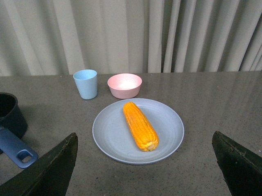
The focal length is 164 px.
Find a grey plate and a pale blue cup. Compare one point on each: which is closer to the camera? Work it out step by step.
Grey plate: pixel (110, 135), depth ≈ 40.4 cm
Pale blue cup: pixel (86, 83), depth ≈ 50.8 cm
Depths: 40.4 < 50.8
Closer to the camera: grey plate
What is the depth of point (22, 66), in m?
0.731
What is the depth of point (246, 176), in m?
0.074
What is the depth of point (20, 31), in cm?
61.0
